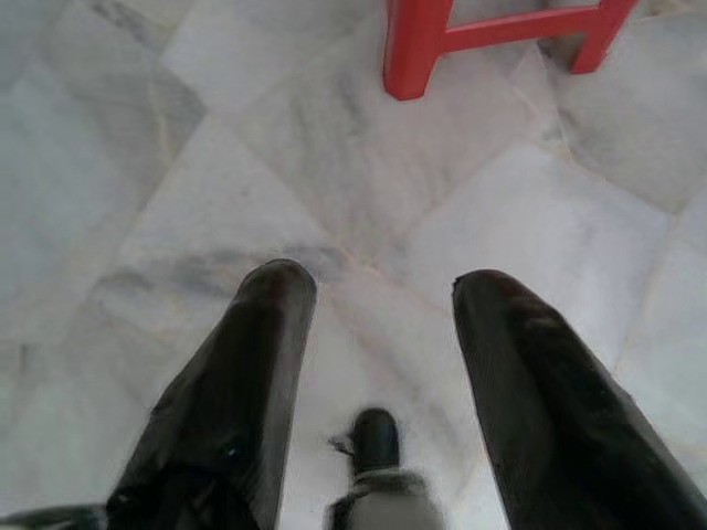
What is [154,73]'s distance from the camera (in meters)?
0.755

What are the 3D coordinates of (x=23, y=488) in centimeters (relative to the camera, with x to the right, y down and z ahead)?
(-48.2, 34.0, 66.3)

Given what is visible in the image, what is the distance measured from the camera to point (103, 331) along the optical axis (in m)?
0.683

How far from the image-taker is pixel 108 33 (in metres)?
0.795

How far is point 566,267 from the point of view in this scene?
0.648 meters

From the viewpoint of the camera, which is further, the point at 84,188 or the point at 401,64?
the point at 84,188

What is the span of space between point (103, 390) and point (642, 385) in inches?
30.92

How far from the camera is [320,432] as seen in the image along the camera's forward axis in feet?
2.083

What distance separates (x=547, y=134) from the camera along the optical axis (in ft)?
2.223

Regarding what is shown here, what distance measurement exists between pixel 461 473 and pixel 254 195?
504 millimetres

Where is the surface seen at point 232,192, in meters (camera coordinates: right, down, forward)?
(-0.184, -0.104, 0.697)

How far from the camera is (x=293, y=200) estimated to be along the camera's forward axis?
68.8cm

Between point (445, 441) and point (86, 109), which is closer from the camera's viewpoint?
point (445, 441)

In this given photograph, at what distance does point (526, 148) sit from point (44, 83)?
846mm

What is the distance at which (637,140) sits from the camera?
26.40 inches

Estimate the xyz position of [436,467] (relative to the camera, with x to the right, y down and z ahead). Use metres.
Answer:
(0.121, 0.291, 0.619)

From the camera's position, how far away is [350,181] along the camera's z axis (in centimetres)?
68.6

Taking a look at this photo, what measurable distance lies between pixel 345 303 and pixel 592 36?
506 mm

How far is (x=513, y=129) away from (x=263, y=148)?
0.388 meters

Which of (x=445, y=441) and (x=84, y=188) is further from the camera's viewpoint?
(x=84, y=188)
